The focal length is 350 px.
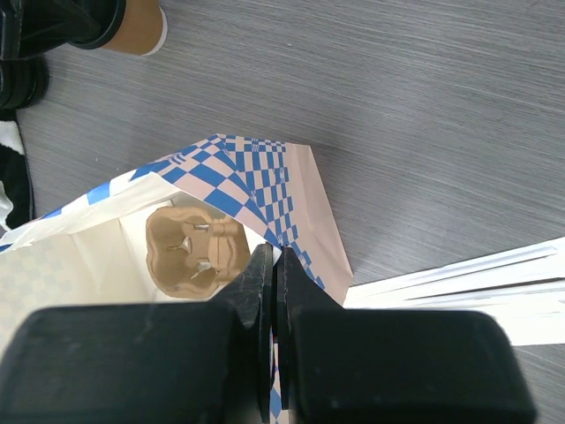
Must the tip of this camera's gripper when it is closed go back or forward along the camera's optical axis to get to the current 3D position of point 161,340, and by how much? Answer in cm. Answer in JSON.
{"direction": "back", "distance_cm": 11.7}

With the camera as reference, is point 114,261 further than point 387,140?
Yes

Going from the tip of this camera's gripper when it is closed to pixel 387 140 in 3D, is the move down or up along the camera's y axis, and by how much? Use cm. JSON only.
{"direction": "up", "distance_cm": 9.0}

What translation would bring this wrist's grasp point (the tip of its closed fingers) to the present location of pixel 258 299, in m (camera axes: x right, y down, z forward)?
(-0.004, 0.004, -0.064)

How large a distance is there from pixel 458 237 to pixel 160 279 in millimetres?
317

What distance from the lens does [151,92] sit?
41.6cm

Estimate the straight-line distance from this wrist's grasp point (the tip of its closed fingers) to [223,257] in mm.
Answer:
222

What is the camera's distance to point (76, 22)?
285 millimetres

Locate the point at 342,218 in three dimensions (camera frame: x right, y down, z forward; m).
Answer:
(0.065, 0.008, 0.378)

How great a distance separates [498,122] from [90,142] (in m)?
0.476

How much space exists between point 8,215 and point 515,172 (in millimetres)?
636

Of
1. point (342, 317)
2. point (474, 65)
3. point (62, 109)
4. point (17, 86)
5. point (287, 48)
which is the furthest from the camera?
point (62, 109)

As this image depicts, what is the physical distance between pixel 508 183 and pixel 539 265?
85 mm

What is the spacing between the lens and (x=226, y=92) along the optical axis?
39.0 centimetres

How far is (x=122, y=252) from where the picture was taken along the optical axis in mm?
433

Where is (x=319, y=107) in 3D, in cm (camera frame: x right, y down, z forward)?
(3.7, -11.0, 36.5)

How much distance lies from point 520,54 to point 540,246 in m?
0.179

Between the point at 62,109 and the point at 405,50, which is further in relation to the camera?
the point at 62,109

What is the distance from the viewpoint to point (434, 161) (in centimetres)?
34.3

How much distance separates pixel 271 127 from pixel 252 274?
0.983ft

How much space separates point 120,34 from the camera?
13.02 inches

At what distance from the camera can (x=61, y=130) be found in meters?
0.462

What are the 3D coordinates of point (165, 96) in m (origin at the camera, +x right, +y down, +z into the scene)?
(-0.142, -0.138, 0.412)

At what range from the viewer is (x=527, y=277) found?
0.335 m

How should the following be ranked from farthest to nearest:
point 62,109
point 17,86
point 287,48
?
1. point 62,109
2. point 17,86
3. point 287,48

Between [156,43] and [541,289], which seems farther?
[156,43]

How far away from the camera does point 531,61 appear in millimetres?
308
